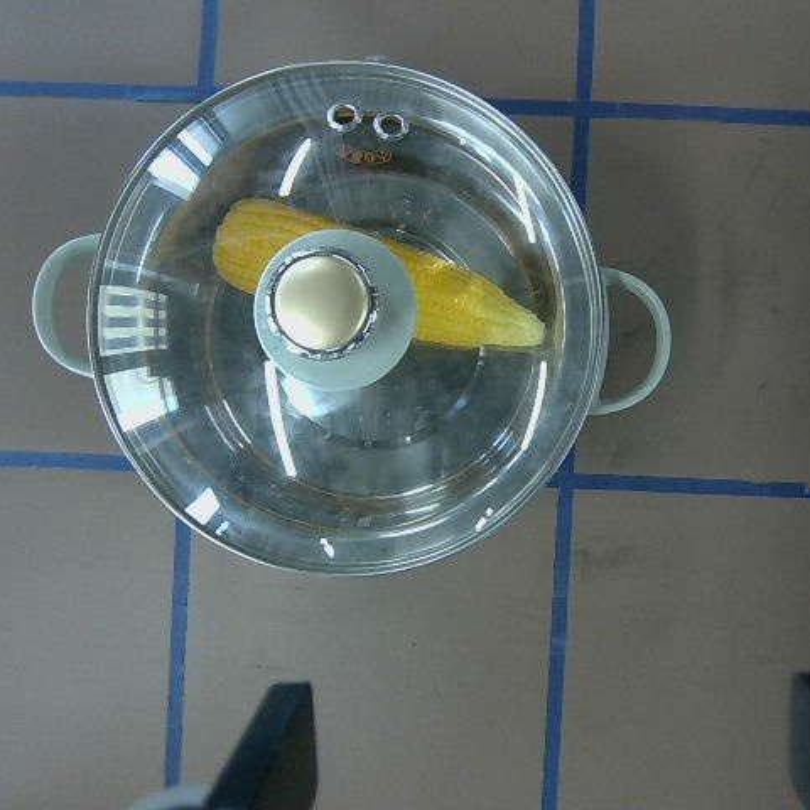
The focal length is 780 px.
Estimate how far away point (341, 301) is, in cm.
30.5
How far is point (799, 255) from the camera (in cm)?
49.8
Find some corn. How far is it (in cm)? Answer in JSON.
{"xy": [463, 311], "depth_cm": 41.2}
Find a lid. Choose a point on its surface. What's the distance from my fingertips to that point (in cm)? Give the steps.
Where the fingertips would meet: at (547, 693), depth ≈ 16.0 cm
Lid: at (346, 324), depth ≈ 30.5 cm
Forward = object depth - fingertip depth = 30.5 - 16.0 = 14.5 cm
Right of the fingertips ≈ -6.9 cm
Down from the fingertips ≈ -8.9 cm
Total distance = √(forward² + right² + down²) = √(14.5² + (-6.9)² + (-8.9)²) = 18.4 cm
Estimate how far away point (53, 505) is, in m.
0.50
